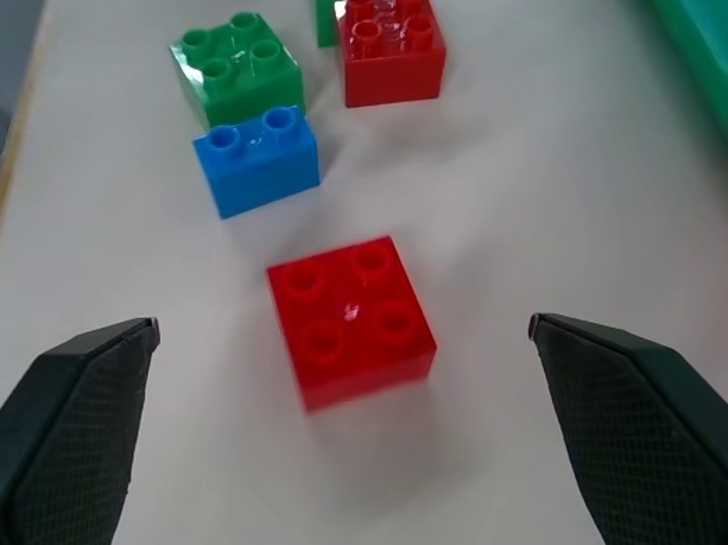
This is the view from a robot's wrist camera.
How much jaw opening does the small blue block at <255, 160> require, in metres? Approx. 0.03 metres.
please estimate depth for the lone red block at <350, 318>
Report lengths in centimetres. Approx. 12 centimetres.
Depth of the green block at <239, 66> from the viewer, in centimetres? Approx. 17 centimetres.
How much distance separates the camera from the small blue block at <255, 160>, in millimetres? Approx. 153 millimetres.
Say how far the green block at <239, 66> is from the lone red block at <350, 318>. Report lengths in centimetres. Approx. 9 centimetres.
